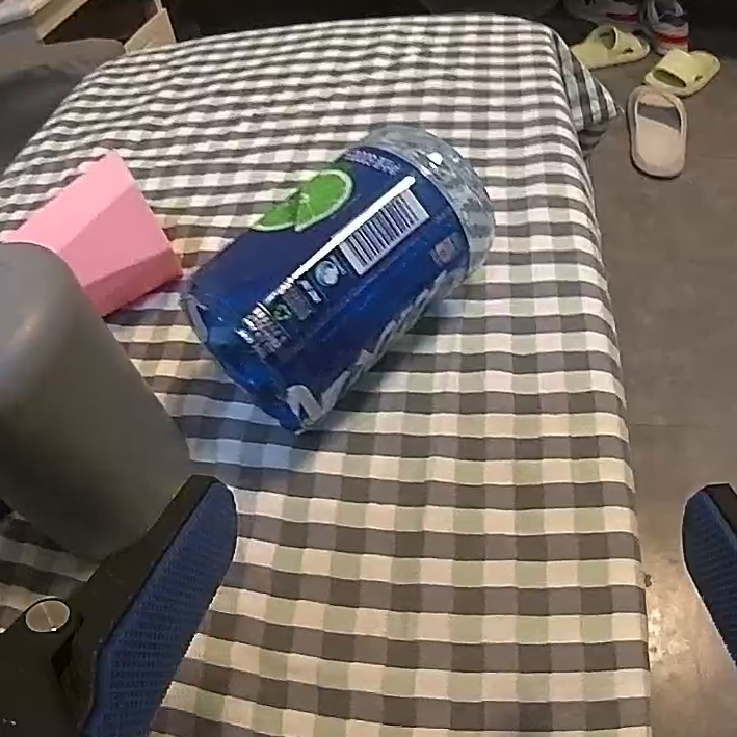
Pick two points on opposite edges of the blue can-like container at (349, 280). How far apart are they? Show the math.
Actual span ~ 6.5 cm
Edge pixels: (280, 202), (408, 330)
Apparent span = sqrt((408 - 280)**2 + (330 - 202)**2) = 181 px
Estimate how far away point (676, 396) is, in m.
0.839
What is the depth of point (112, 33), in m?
1.143
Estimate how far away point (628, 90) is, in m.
1.331
